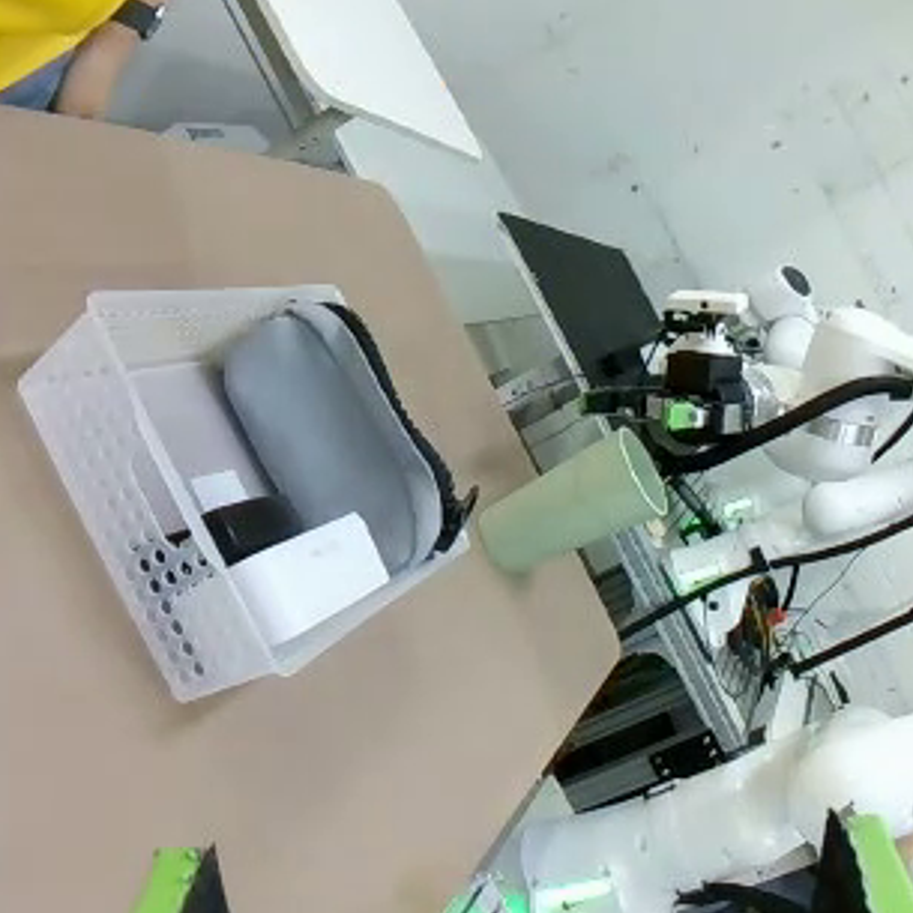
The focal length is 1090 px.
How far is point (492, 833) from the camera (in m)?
0.771
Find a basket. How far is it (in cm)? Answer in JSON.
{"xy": [124, 399], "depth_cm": 51.4}
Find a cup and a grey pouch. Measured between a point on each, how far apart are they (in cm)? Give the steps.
Cup: at (609, 489), depth ≈ 94.9 cm
Grey pouch: at (330, 429), depth ≈ 70.1 cm
Gap across the image ≈ 22.2 cm
Depth gap = 94.9 - 70.1 = 24.8 cm
Straight-line distance = sqrt(gap across the image^2 + depth gap^2) = sqrt(22.2^2 + 24.8^2) = 33.3 cm
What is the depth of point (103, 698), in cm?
51.0
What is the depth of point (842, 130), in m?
2.647
